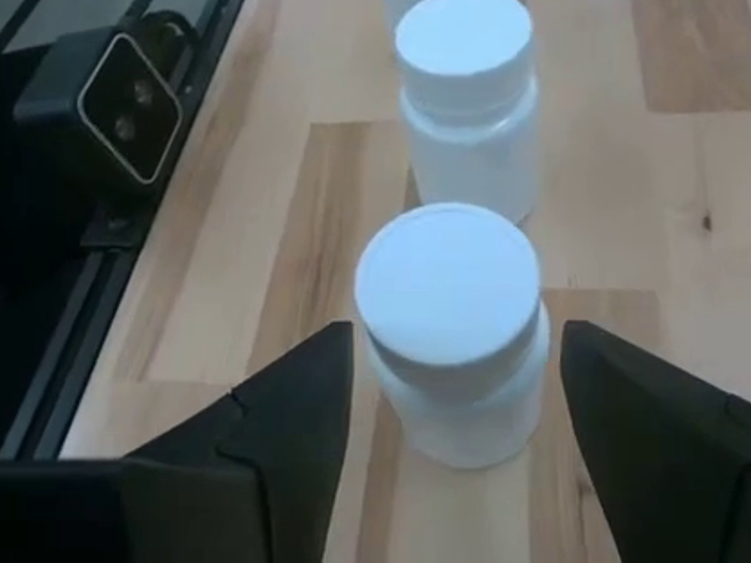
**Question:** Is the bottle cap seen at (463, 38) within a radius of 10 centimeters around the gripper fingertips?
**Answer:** Yes

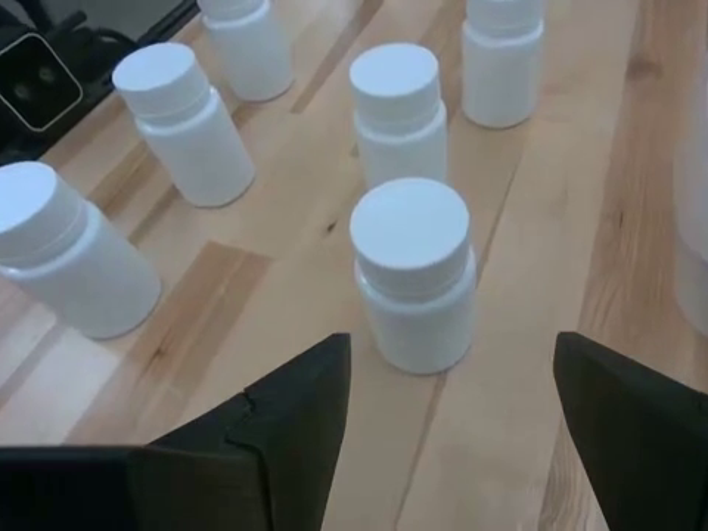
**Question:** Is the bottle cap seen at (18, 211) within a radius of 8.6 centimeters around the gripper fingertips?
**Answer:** No

